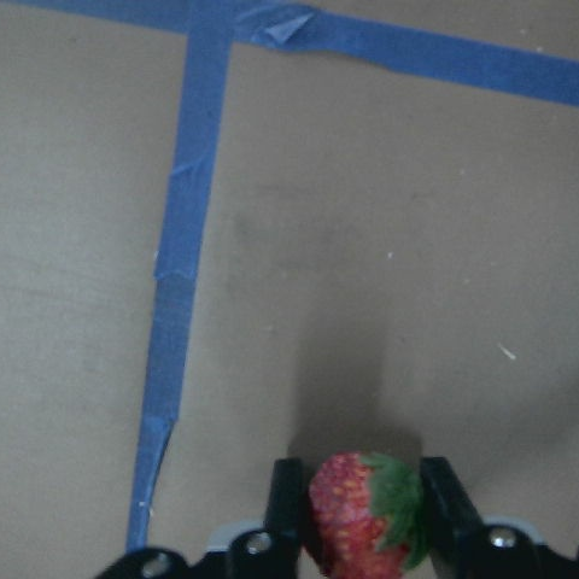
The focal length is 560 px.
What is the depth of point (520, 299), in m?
0.146
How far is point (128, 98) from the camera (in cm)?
13.4
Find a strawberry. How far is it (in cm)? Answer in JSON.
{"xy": [367, 499], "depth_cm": 13.1}
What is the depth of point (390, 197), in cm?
14.0
